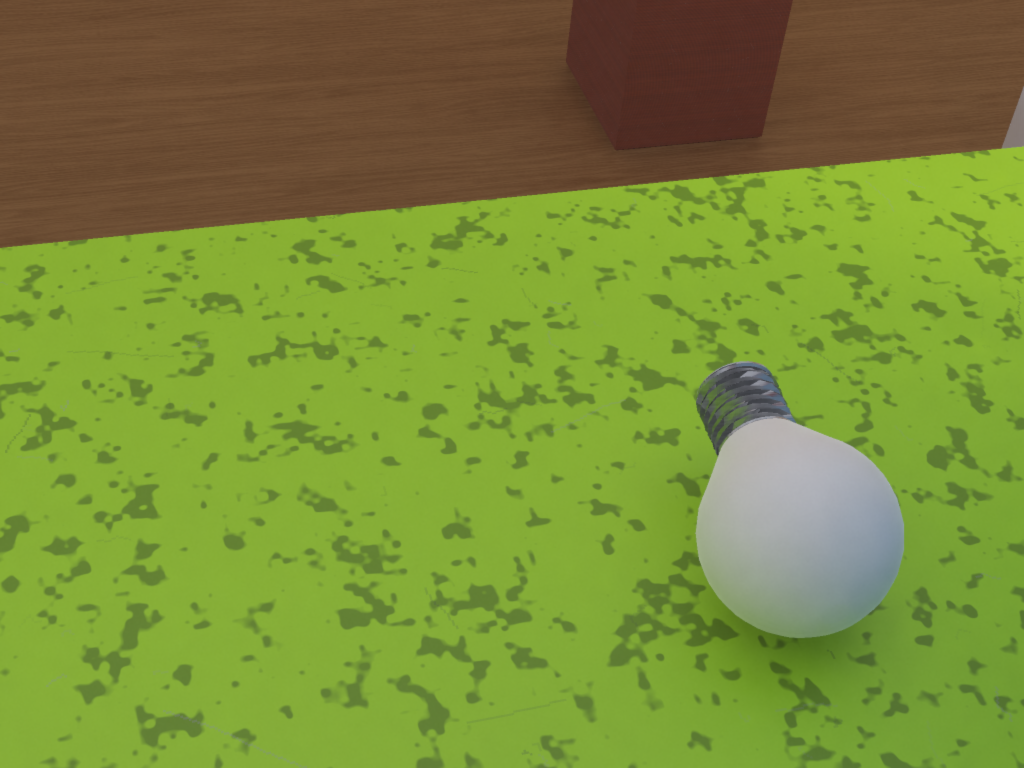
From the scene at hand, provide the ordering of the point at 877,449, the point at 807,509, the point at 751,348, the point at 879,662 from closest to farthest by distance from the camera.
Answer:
1. the point at 807,509
2. the point at 879,662
3. the point at 877,449
4. the point at 751,348

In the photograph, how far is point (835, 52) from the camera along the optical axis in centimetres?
234.5

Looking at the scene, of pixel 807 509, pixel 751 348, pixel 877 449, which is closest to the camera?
pixel 807 509

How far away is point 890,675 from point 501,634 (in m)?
0.110

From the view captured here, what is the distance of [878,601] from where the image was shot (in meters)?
0.406

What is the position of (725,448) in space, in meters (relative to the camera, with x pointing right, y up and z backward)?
(0.061, -0.019, -0.430)

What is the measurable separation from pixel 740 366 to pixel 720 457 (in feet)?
0.117

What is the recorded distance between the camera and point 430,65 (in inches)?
87.44

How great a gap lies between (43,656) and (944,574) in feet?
0.856

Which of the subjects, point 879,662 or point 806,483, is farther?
point 879,662

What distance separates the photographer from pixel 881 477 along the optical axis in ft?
1.338

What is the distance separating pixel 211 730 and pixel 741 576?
0.145 metres

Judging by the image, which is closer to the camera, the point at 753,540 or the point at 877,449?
the point at 753,540

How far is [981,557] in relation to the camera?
0.457 meters

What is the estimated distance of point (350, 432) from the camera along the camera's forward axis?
47.4 cm

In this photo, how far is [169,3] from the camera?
7.521 feet

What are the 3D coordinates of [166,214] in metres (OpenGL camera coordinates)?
(-0.440, 0.216, -1.907)

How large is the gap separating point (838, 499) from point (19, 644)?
0.223 m

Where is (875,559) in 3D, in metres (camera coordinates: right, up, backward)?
(0.096, -0.046, -0.395)

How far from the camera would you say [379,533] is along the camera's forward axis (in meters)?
0.444

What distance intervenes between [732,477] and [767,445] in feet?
0.044

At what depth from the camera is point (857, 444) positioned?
1.603 ft

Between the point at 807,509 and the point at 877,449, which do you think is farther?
the point at 877,449
